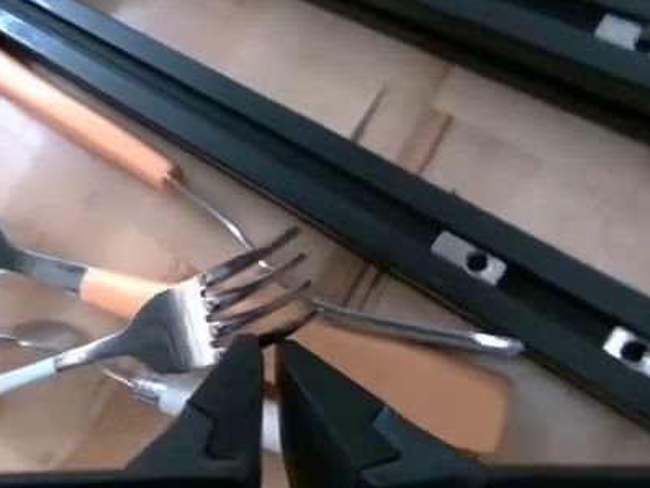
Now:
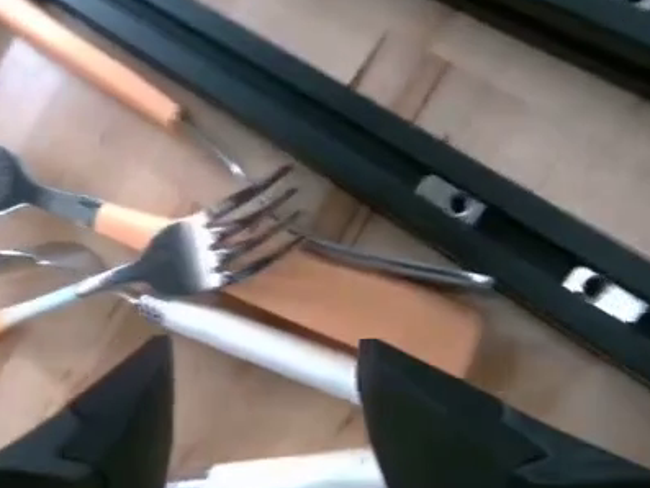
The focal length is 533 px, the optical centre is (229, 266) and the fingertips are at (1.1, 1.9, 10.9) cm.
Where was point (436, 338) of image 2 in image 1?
[461, 410]
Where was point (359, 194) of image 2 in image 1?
[365, 252]
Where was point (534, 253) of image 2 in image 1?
[563, 313]
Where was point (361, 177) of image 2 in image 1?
[368, 235]
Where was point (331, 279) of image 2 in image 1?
[342, 347]
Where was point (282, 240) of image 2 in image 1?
[296, 312]
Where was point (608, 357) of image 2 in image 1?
out of view
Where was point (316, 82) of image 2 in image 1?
[319, 137]
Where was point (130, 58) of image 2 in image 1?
[120, 117]
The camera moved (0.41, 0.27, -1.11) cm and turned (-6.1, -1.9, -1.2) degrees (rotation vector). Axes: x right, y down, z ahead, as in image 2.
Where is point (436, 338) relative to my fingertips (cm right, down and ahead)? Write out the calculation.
Same point in image 1: (461, 410)
Lens distortion: small
Corrected for the turn = (461, 410) rotated by (6.1, 1.9, 1.2) degrees = (474, 357)
Shift in x = 474 - 436 = 38 px
Pixels from centre = 474 - 229 = 245 px
Depth = (focal length × move right - pixels from centre × move ahead) / shift = (533 × 0.41 - 245 × (-1.11)) / 38 = (218.53 - (-271.95)) / 38 = 490.48 / 38 = 12.9 cm
Right of the camera = (x - centre x) × depth / focal length = (436 - 229) × 12.9 / 533 = 5.0 cm
Down from the camera = (y - centre y) × depth / focal length = (338 - 266) × 12.9 / 533 = 1.7 cm
Offset = (right, down, depth) - fingertips = (5.0, 1.7, 12.9) - (1.1, 1.9, 10.9) = (3.9, -0.2, 2.0) cm
If I closed now, would that point be between the fingertips? no
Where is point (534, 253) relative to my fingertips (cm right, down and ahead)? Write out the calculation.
Same point in image 1: (563, 313)
Lens distortion: small
Corrected for the turn = (563, 313) rotated by (6.1, 1.9, 1.2) degrees = (586, 264)
Shift in x = 586 - 534 = 52 px
Pixels from centre = 586 - 229 = 357 px
Depth = (focal length × move right - pixels from centre × move ahead) / shift = (533 × 0.41 - 357 × (-1.11)) / 52 = (218.53 - (-396.27)) / 52 = 614.8 / 52 = 11.8 cm
Right of the camera = (x - centre x) × depth / focal length = (534 - 229) × 11.8 / 533 = 6.8 cm
Down from the camera = (y - centre y) × depth / focal length = (253 - 266) × 11.8 / 533 = -0.3 cm
Offset = (right, down, depth) - fingertips = (6.8, -0.3, 11.8) - (1.1, 1.9, 10.9) = (5.7, -2.2, 0.9) cm
If I closed now, would that point be between the fingertips? no
